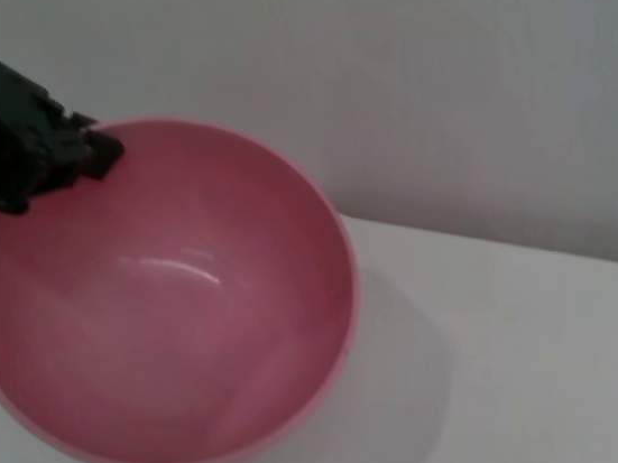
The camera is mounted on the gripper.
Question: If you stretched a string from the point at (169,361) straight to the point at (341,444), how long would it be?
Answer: 10 cm

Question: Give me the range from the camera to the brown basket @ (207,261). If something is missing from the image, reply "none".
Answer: none

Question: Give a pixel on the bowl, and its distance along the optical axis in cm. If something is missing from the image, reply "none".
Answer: (162,305), 35 cm

